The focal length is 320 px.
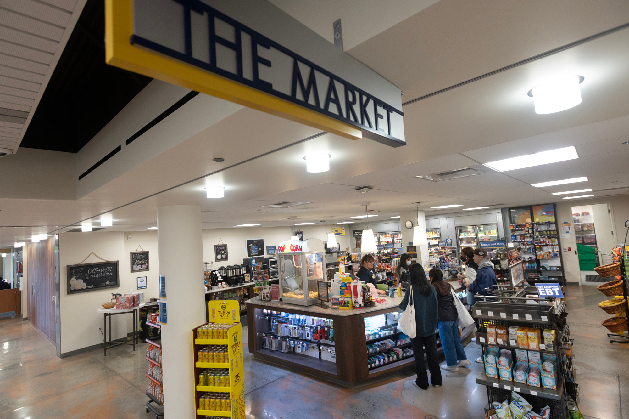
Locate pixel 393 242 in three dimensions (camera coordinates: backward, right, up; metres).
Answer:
(-15.87, 3.90, -1.61)

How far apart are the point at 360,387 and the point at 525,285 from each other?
3.16 meters

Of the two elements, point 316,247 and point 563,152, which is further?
point 316,247

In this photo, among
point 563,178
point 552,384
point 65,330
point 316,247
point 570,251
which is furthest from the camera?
point 570,251

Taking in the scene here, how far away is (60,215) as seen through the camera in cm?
418

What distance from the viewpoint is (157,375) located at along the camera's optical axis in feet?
14.6

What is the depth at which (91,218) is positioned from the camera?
4977 millimetres

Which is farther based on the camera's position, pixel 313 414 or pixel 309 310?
pixel 309 310

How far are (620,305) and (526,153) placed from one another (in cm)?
449

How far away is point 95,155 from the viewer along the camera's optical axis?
9.00ft

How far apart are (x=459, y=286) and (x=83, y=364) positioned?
311 inches

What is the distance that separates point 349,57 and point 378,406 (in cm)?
427

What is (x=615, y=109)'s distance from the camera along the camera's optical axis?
1.74m

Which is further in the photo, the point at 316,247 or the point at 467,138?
the point at 316,247

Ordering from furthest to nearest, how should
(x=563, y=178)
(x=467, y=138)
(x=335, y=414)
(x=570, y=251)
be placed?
(x=570, y=251) → (x=563, y=178) → (x=335, y=414) → (x=467, y=138)

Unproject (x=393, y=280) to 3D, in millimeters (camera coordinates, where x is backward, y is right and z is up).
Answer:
(-9227, 2250, -2030)

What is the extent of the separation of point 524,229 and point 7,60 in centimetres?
1279

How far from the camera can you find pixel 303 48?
0.80 meters

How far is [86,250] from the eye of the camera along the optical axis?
7941 mm

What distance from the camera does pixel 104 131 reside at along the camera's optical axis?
8.63 feet

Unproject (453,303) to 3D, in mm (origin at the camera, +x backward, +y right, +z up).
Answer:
(-4828, 2084, -1410)

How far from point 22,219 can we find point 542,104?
597 centimetres

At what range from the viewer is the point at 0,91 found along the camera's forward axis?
1.44 meters
